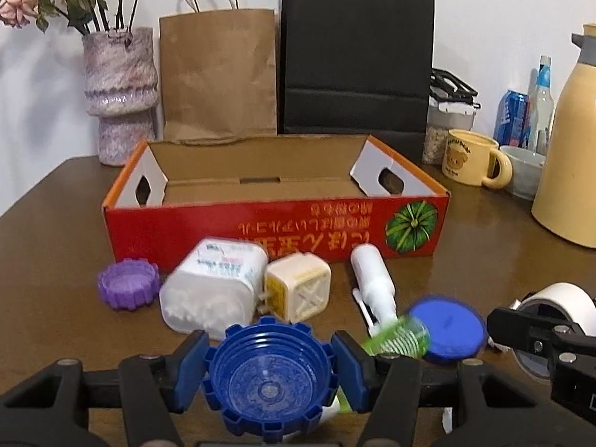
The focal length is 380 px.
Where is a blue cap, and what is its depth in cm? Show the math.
Location: (269, 390)
Opposite edges: (207, 366), (334, 392)
Span in the image = sqrt((334 - 207)^2 + (392 - 366)^2) = 130 px
Physical span ≈ 4.7 cm
Depth = focal length * physical span / span in the image = 380 * 4.7 / 130 = 13.7 cm
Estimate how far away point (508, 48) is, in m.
0.643
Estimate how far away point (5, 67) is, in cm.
60.6
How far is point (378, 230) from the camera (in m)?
0.359
